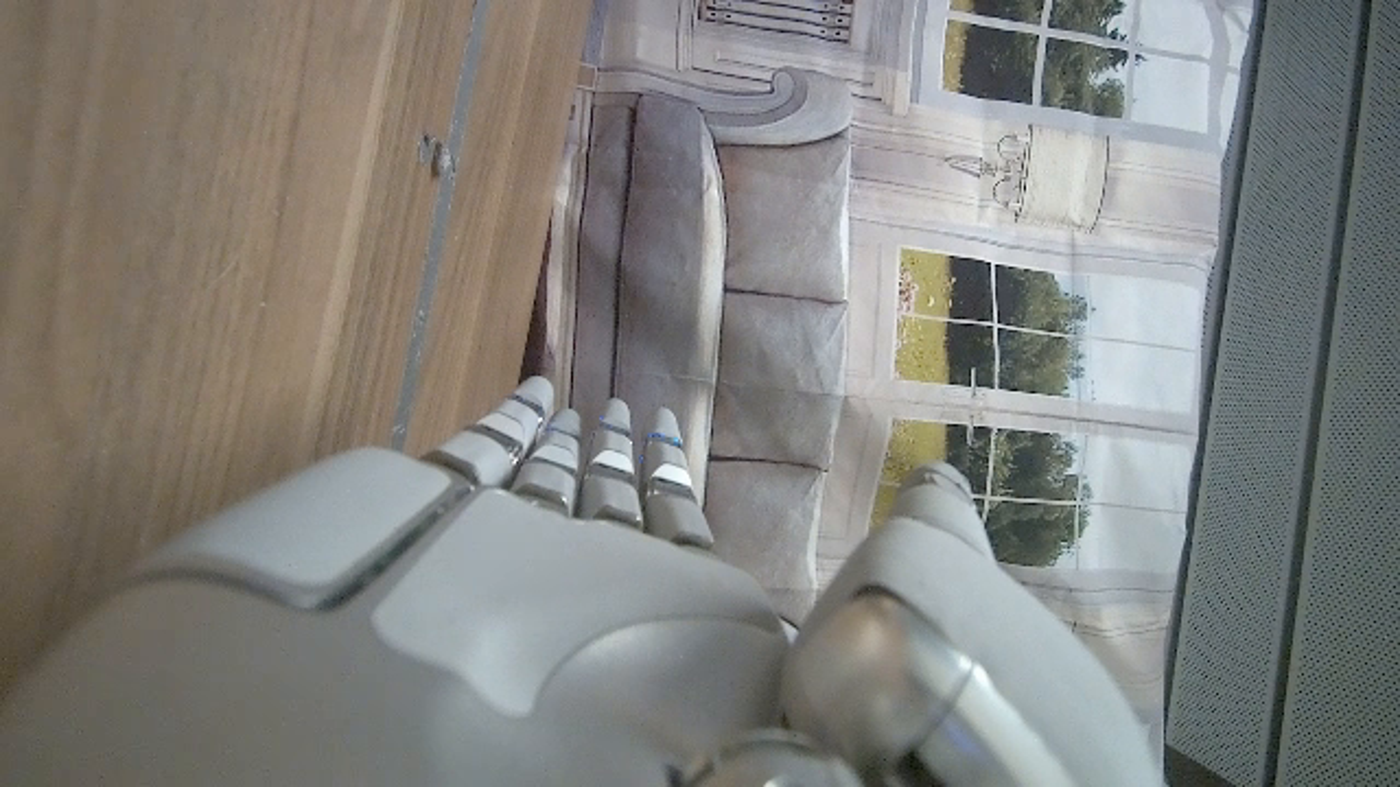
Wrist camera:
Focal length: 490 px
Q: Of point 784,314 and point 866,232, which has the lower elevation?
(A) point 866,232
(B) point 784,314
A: (B) point 784,314
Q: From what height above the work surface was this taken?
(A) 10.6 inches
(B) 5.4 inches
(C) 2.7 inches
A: (B) 5.4 inches
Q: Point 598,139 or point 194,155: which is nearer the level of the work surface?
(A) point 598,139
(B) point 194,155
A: (B) point 194,155
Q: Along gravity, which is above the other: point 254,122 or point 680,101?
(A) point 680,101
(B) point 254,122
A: (A) point 680,101
